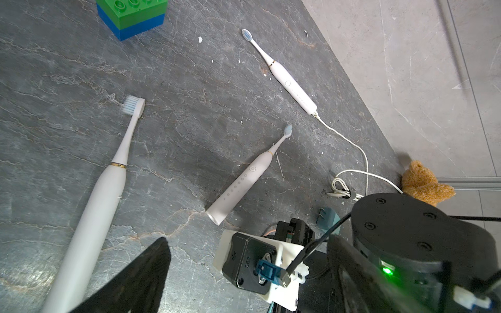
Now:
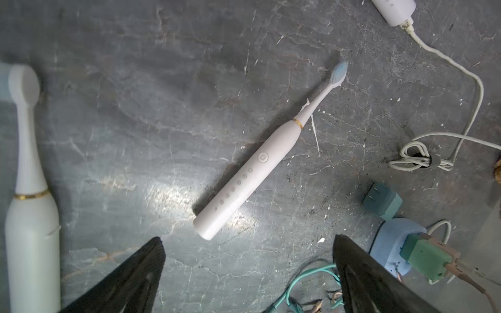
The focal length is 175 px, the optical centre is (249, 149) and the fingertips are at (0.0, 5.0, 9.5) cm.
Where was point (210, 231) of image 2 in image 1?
[218, 219]
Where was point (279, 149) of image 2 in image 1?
[261, 165]
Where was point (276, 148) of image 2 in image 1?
[259, 164]
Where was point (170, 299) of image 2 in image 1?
[173, 299]
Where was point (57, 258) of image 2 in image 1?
[110, 223]
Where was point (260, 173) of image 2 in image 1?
[251, 178]
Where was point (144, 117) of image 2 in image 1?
[187, 136]
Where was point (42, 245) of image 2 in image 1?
[113, 202]
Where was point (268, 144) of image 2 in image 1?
[255, 162]
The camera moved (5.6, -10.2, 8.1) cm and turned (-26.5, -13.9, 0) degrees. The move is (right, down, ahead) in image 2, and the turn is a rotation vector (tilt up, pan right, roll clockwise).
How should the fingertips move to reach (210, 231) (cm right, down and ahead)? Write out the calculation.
In image 1: (218, 219)
Lens distortion: small
With the camera's turn undone = (218, 219) rotated by (26.5, 13.9, 0) degrees = (262, 134)
Parallax in y = 134 - 231 = -97 px
Pixels from centre = 134 - 149 = -15 px
Depth = (focal length × move down - pixels from centre × move ahead) / parallax = (175 × (-10.2) - (-15) × 8.1) / (-97) = (-1785 - (-121.5)) / (-97) = -1663.5 / (-97) = 17.1 cm
Right of the camera ≈ -3.9 cm
Down from the camera ≈ 7.5 cm
Offset = (right, down, depth) - fingertips = (-3.9, 7.5, 17.1) - (0.0, 5.0, 9.5) = (-3.9, 2.5, 7.6) cm
Between the fingers? no
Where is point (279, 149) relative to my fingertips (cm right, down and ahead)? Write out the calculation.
In image 1: (261, 165)
Lens distortion: small
With the camera's turn undone = (261, 165) rotated by (26.5, 13.9, 0) degrees = (309, 79)
Parallax in y = 79 - 149 = -70 px
Pixels from centre = 79 - 149 = -70 px
Depth = (focal length × move down - pixels from centre × move ahead) / parallax = (175 × (-10.2) - (-70) × 8.1) / (-70) = (-1785 - (-567)) / (-70) = -1218 / (-70) = 17.4 cm
Right of the camera = (x - centre x) × depth / focal length = (279 - 249) × 17.4 / 175 = 3.0 cm
Down from the camera = (y - centre y) × depth / focal length = (149 - 149) × 17.4 / 175 = 0.0 cm
Offset = (right, down, depth) - fingertips = (3.0, 0.0, 17.4) - (0.0, 5.0, 9.5) = (3.0, -5.0, 7.9) cm
Between the fingers? no
